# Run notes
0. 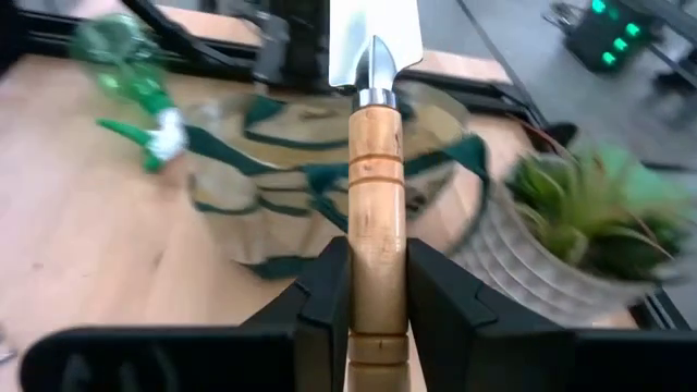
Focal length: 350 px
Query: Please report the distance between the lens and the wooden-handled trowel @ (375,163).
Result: 0.101 metres
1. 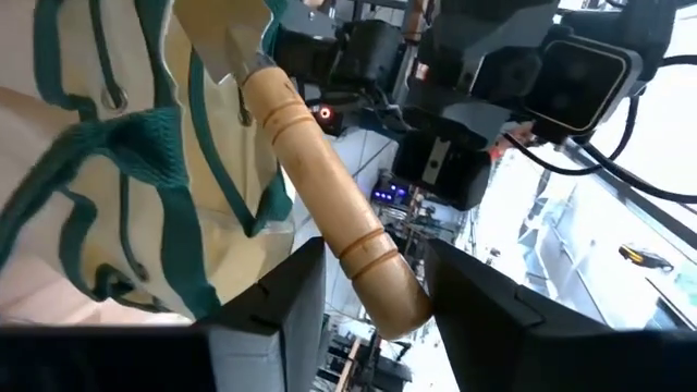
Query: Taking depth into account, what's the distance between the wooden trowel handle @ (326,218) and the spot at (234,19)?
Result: 0.075 metres
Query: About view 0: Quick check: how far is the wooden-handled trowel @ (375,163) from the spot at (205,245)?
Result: 0.271 metres
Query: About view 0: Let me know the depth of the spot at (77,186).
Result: 0.339 metres
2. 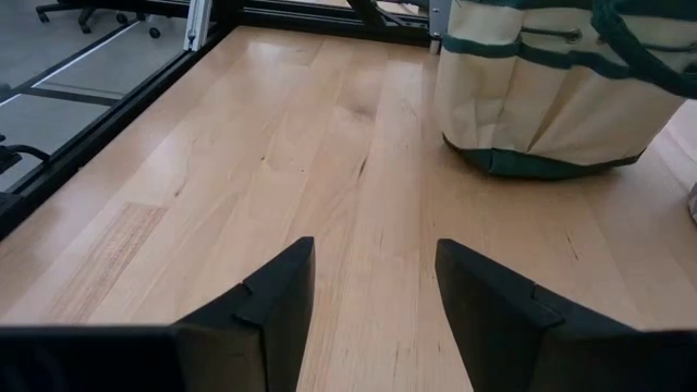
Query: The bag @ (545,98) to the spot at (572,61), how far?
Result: 0.029 metres
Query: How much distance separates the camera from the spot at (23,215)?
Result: 0.252 metres
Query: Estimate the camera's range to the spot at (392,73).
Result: 0.443 metres
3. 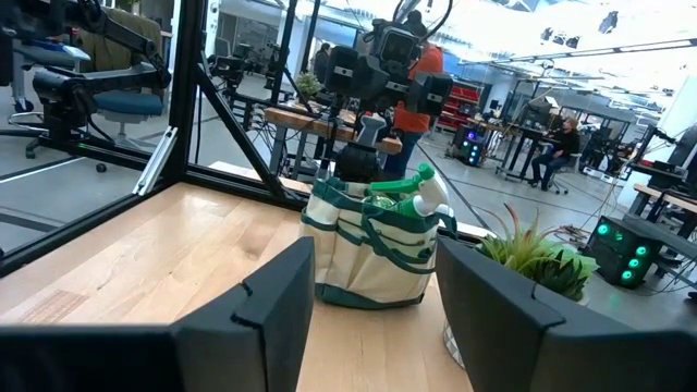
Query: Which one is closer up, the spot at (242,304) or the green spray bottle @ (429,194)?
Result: the spot at (242,304)
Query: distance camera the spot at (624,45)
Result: 4.638 metres
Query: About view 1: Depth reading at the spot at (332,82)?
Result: 0.373 metres
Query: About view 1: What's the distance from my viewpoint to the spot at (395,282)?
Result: 0.095 metres
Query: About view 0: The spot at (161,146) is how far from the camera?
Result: 0.370 metres
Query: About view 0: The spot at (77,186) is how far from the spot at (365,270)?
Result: 0.363 metres
